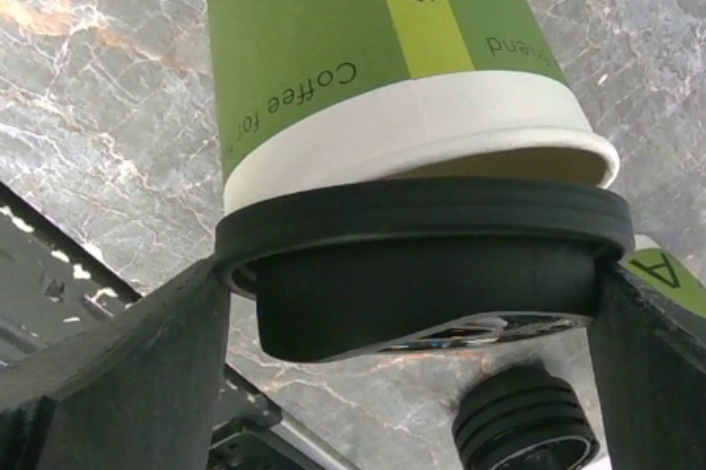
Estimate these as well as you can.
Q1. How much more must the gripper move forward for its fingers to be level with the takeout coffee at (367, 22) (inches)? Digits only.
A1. 0.6

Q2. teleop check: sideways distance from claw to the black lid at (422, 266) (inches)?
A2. right 0.1

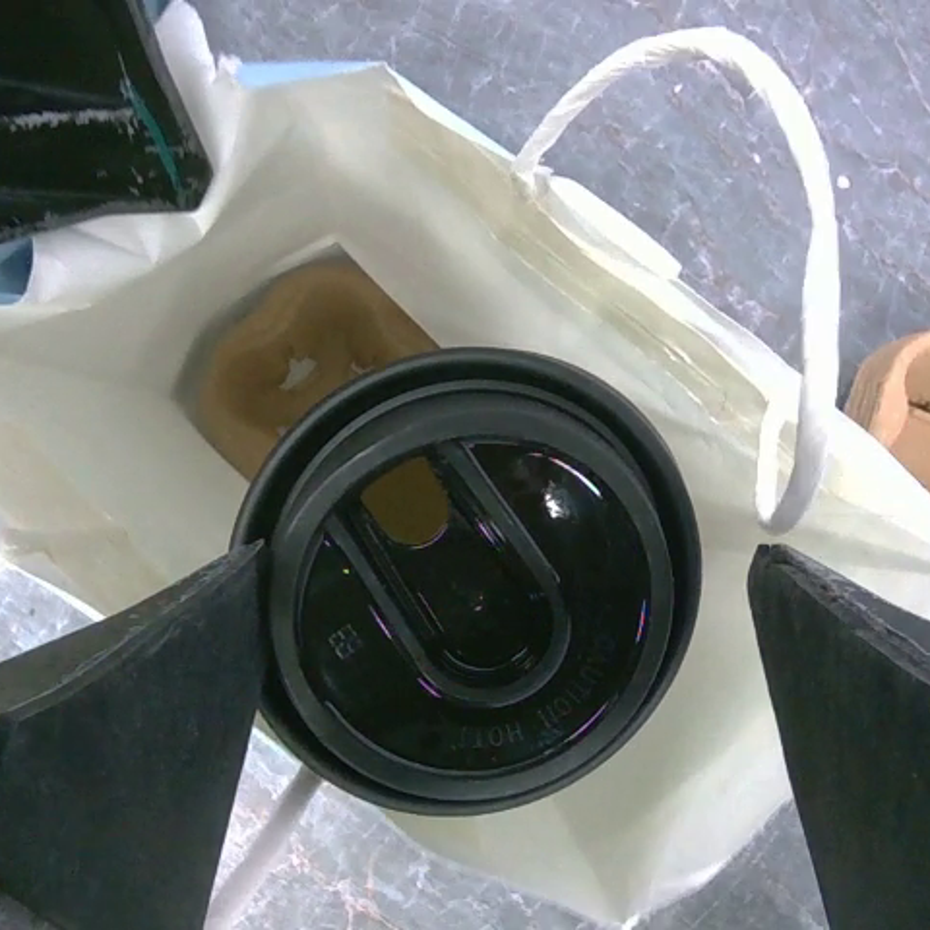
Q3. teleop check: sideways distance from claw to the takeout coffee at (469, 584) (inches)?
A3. left 0.3

